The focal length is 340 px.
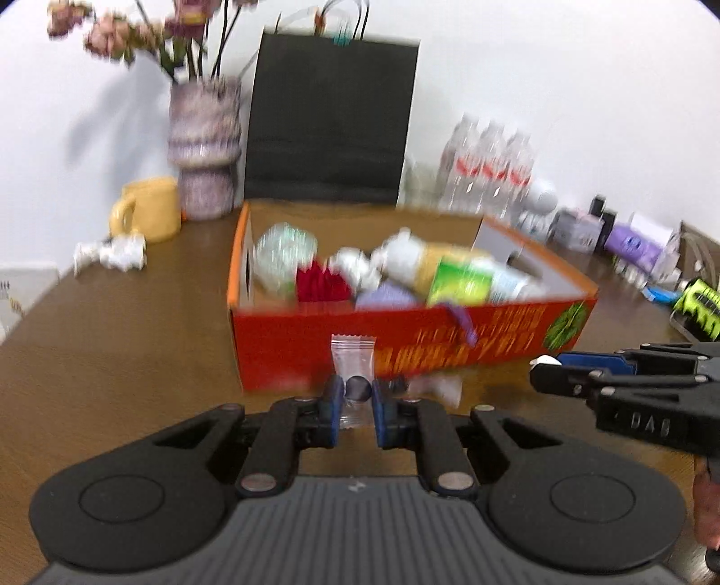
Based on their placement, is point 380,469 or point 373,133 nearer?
point 380,469

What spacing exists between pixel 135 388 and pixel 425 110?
2.119ft

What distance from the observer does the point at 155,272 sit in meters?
0.352

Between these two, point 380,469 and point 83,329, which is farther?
point 83,329

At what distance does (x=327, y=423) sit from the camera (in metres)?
0.096

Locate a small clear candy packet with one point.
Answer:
(352,360)

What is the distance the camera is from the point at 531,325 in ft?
0.845

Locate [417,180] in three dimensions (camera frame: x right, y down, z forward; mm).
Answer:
(116, -237, 618)

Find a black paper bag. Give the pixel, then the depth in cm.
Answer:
(330, 121), 47.2 cm

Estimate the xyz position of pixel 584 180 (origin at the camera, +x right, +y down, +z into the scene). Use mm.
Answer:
(576, -309, 673)

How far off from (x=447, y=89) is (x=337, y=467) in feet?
2.179

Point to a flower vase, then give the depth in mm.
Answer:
(205, 149), 456 mm

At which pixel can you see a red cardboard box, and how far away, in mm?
[314,346], 209 mm

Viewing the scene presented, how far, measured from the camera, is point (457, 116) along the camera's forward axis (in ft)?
1.914

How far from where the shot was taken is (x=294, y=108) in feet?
1.492

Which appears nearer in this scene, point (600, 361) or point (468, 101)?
point (600, 361)

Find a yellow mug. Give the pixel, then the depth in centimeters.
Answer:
[149, 209], 40.5 centimeters

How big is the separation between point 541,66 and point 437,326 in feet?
2.306

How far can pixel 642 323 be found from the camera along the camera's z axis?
0.392m

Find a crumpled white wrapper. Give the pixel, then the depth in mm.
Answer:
(110, 254), 348 mm

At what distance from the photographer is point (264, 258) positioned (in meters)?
0.301

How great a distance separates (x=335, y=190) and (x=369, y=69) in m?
0.212

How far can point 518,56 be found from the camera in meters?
0.510
